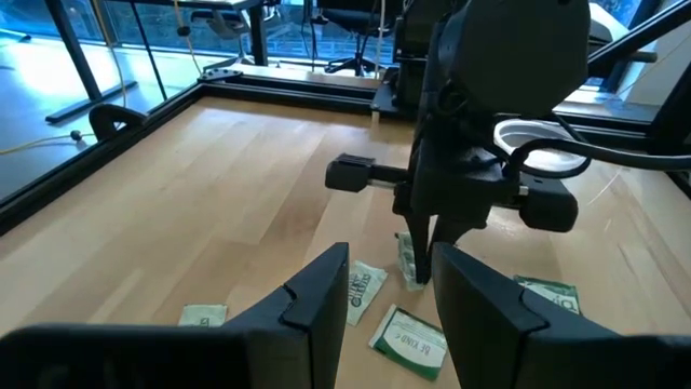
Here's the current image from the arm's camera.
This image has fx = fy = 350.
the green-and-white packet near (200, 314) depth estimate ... 0.272 m
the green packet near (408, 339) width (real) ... 0.052 m
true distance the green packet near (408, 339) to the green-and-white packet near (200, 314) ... 0.162 m
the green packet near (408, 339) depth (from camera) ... 0.261 m
